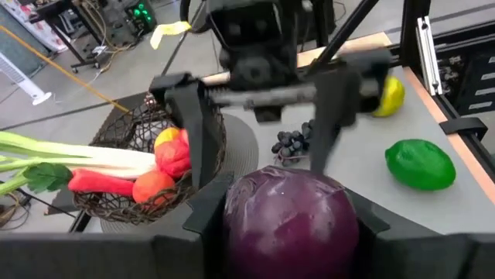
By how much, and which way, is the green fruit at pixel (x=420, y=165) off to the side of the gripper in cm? Right by 21.8 centimeters.
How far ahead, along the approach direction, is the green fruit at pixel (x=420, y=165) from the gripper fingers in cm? About 20.7 centimeters.
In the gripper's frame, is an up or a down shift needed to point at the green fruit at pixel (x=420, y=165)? Down.
